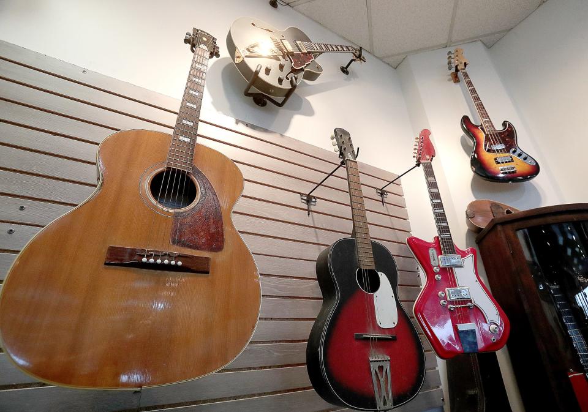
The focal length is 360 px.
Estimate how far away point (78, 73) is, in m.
1.373
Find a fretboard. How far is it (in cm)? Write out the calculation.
Location: (189, 114)
Edges: (178, 168), (201, 47)
Span in the image = √((201 - 178)² + (168 - 47)²) = 123 px
Real span ≈ 41.6 cm
Depth = focal length · real span / span in the image = 360 · 41.6 / 123 = 121.8 cm
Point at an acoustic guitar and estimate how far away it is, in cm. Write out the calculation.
Location: (362, 317)
Edges: (340, 128), (372, 410)
Span in the image = √((372 - 340)² + (410 - 128)²) = 284 px
Real span ≈ 90.9 cm
Depth = focal length · real span / span in the image = 360 · 90.9 / 284 = 115.2 cm
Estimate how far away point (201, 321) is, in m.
0.861
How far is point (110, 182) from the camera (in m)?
0.945
